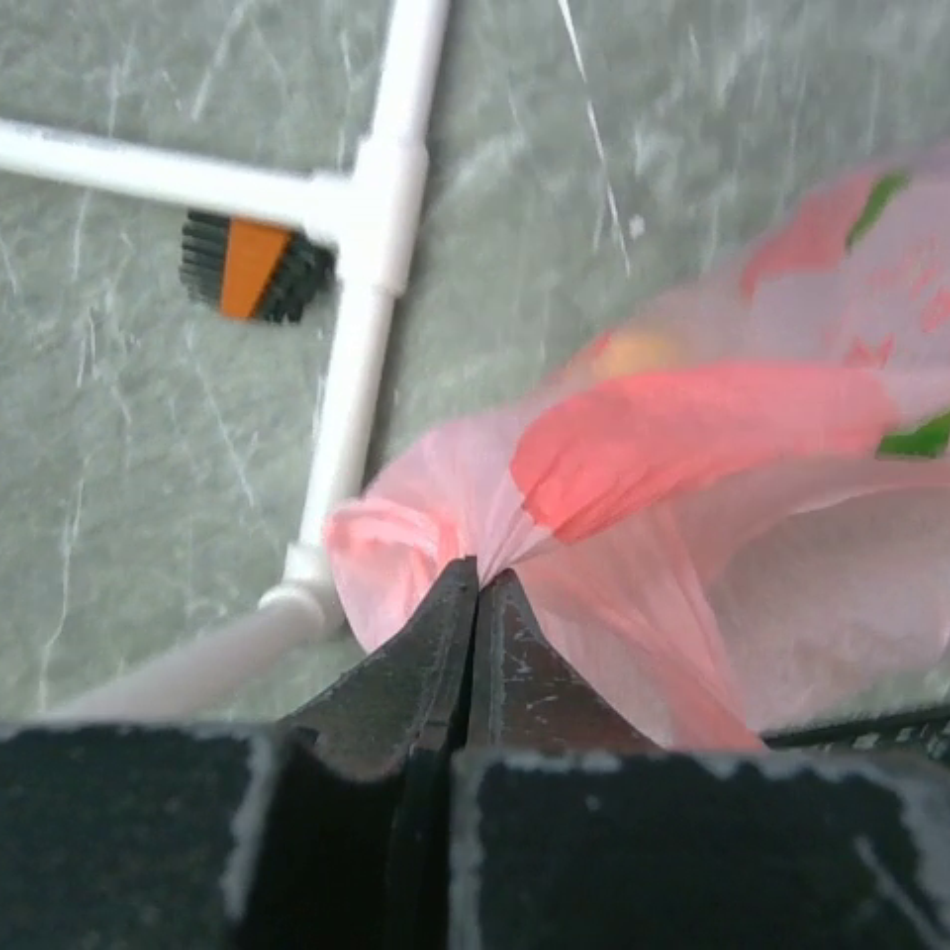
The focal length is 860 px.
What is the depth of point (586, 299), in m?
0.412
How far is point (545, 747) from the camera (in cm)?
7.4
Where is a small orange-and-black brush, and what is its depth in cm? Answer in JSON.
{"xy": [256, 268], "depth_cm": 41.8}
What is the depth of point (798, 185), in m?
0.397
